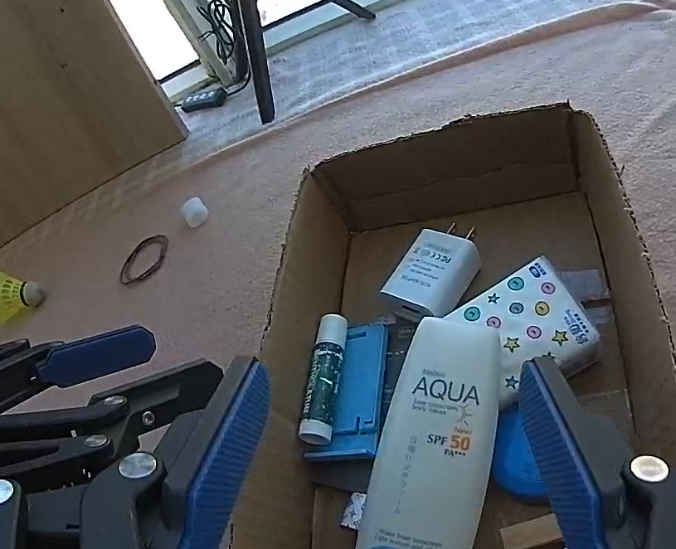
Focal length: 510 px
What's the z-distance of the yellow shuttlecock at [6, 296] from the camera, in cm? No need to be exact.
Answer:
roughly 47 cm
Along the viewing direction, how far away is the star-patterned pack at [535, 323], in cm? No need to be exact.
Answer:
roughly 22 cm
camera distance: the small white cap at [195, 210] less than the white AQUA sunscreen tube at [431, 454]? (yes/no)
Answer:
no
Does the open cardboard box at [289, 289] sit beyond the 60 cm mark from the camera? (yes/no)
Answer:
no
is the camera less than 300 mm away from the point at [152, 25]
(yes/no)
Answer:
no
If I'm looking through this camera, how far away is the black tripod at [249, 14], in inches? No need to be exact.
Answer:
roughly 18 in
